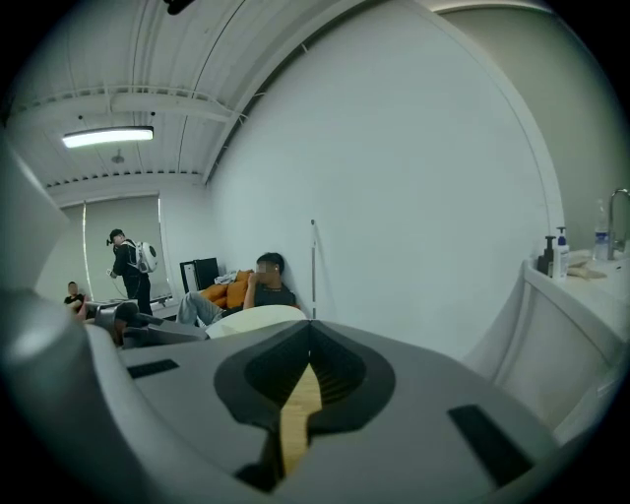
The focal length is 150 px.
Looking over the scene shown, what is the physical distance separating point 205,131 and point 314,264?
8.021 feet

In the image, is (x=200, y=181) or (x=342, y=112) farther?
(x=200, y=181)

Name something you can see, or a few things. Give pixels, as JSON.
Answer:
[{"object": "table", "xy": [257, 317]}]

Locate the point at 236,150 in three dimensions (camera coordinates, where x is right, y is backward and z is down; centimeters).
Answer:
(-101.4, -159.3, -129.9)

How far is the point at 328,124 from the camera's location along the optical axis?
0.726 m

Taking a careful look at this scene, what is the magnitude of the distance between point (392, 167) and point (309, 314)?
3.450ft

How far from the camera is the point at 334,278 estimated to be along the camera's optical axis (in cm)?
86.2

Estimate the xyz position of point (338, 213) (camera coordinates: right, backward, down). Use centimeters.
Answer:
(12.6, -78.6, -19.9)

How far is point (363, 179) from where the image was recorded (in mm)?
660

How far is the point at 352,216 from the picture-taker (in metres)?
0.729

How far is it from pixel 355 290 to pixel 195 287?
2.540 meters

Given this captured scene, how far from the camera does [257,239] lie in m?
1.426

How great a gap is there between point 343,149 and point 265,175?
77.9cm

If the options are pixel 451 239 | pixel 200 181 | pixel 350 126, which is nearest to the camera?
pixel 451 239

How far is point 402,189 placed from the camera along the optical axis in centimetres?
55.4

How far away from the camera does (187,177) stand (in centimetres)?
238.9

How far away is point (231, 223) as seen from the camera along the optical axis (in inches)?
74.20

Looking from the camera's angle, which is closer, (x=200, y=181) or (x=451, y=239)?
(x=451, y=239)
